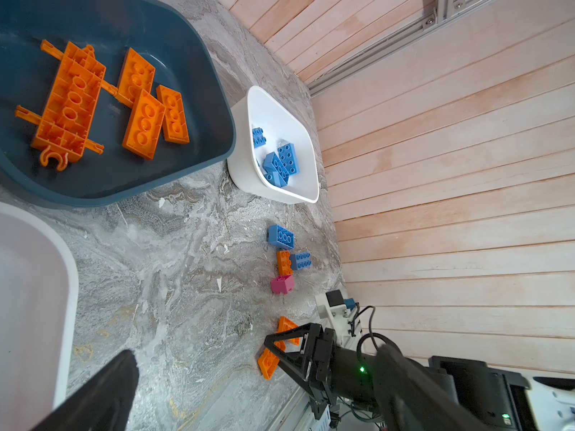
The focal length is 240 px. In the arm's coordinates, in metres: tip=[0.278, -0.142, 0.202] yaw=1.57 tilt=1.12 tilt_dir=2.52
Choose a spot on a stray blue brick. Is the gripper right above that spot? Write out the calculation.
Stray blue brick: at (281, 238)
Where the gripper would land: (78, 340)
Error right in the picture ≈ 0.296 m
Error up in the picture ≈ 0.147 m
Picture right, in the arm's axes = (cos(yaw), sin(yaw)) = (cos(1.57), sin(1.57)) = (0.001, 1.000)
Picture up, in the arm's axes = (-sin(yaw), cos(yaw)) = (-1.000, 0.001)
Move = error right × picture right + error up × picture up = 0.296 × (0.001, 1.000) + 0.147 × (-1.000, 0.001) = (-0.147, 0.296) m
New position = tip + move = (0.278, -0.142) + (-0.147, 0.296) = (0.131, 0.154) m
Length of the move = √((-0.147)² + 0.296²) = 0.330 m
Lined up (within 0.02 m)? 0.330 ≥ 0.02, so no
